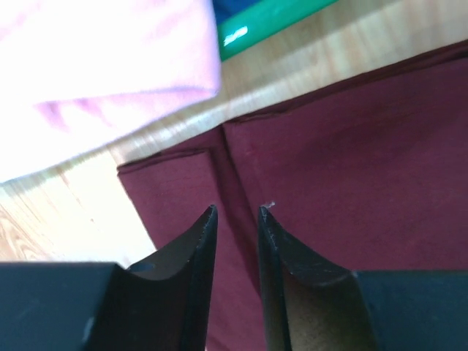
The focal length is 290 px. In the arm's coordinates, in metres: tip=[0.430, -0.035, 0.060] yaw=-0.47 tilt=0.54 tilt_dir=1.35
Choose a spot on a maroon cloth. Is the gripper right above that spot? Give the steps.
Maroon cloth: pixel (358, 160)
Spot straight below the gripper: (247, 185)
Offset right in the picture ≈ 0.067 m
Offset up in the picture ≈ 0.023 m
Picture right, in the arm's axes = (cos(yaw), sin(yaw)) = (cos(-0.47), sin(-0.47)) = (0.892, -0.453)
Picture up, in the arm's axes = (-sin(yaw), cos(yaw)) = (0.453, 0.892)
Move = offset right × picture right + offset up × picture up = 0.067 × (0.892, -0.453) + 0.023 × (0.453, 0.892) = (0.070, -0.010) m
Target = tip + move = (0.430, -0.035) + (0.070, -0.010) = (0.500, -0.045) m
Distance to move = √(0.070² + (-0.010)²) = 0.071 m
Lined up (within 0.02 m)? 0.071 ≥ 0.02, so no
